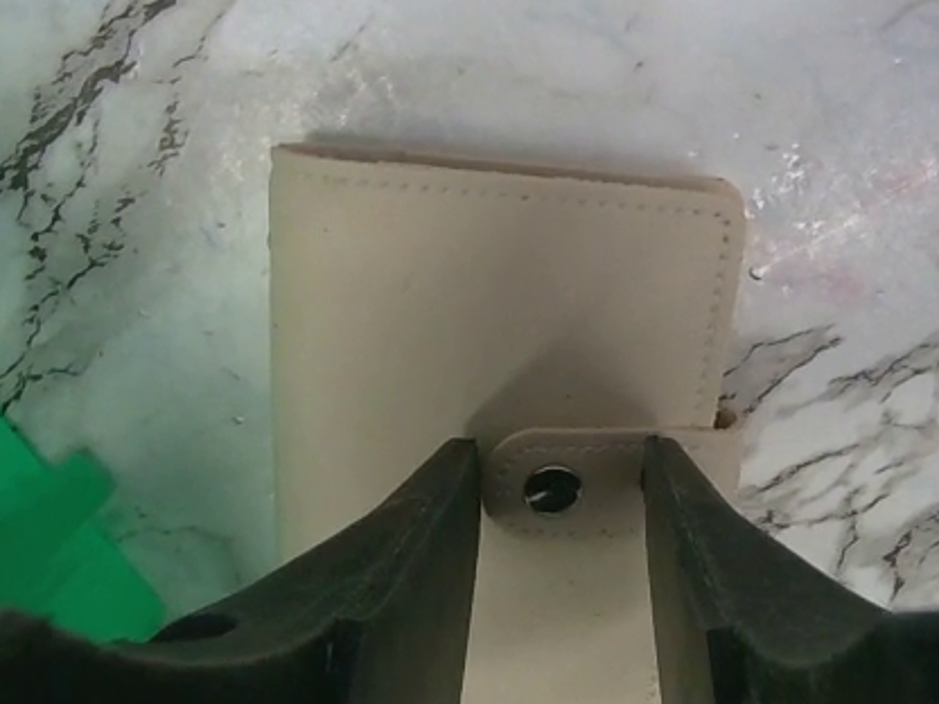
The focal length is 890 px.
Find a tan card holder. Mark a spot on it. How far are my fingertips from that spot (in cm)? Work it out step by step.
Where the fingertips would meet: pixel (563, 463), depth ≈ 14.9 cm
Tan card holder: pixel (536, 312), depth ≈ 14.5 cm
Forward = object depth − fingertip depth = 14.5 − 14.9 = -0.4 cm
Right of the fingertips ≈ -0.4 cm
Down from the fingertips ≈ -2.5 cm
Straight-line distance = √(forward² + right² + down²) = √((-0.4)² + (-0.4)² + (-2.5)²) = 2.6 cm
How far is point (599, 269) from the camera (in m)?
0.143
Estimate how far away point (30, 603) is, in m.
0.137
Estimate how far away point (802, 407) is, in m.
0.168
